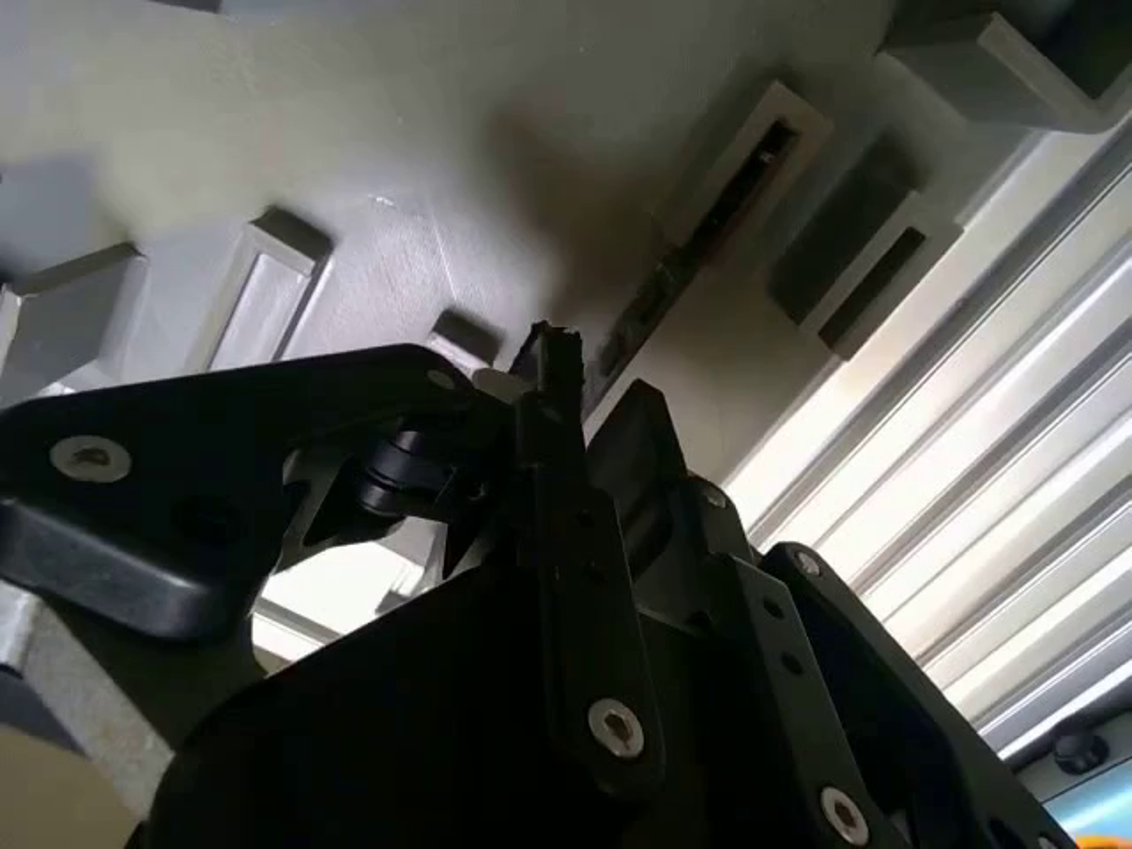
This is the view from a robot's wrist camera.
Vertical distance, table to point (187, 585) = 119 mm.
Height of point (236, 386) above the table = 88 mm.
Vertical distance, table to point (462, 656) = 115 mm.
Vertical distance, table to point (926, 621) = 0 mm.
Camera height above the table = 168 mm.
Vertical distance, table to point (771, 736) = 122 mm.
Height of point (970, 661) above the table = 0 mm.
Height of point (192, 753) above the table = 132 mm.
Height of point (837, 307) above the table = 20 mm.
